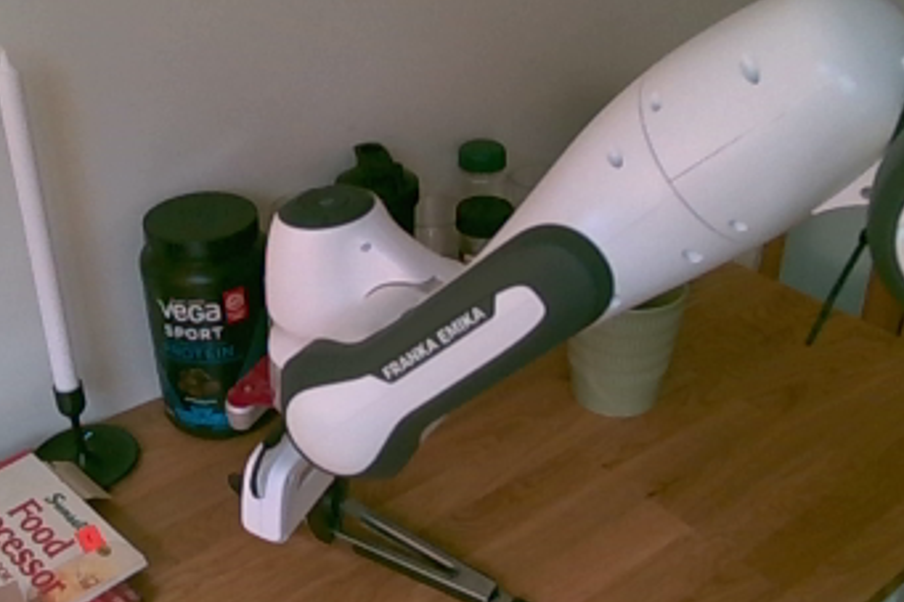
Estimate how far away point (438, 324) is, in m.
0.589
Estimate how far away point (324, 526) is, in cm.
91.6
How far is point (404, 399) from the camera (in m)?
0.622
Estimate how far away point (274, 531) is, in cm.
79.9
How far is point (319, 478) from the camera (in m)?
0.838
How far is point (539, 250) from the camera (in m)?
0.547
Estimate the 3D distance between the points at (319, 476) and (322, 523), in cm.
9.6
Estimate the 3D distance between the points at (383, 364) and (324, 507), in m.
0.312
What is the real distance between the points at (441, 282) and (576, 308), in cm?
17.9
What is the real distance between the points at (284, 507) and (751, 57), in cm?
47.7
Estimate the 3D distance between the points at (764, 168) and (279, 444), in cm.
42.6
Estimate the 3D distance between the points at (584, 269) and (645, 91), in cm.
9.4
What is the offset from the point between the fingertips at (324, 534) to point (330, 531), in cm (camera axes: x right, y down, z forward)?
0.6, -0.8, -2.5
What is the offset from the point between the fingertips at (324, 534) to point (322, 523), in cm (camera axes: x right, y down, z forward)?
-0.1, -1.5, -2.7
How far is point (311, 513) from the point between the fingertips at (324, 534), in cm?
4.2
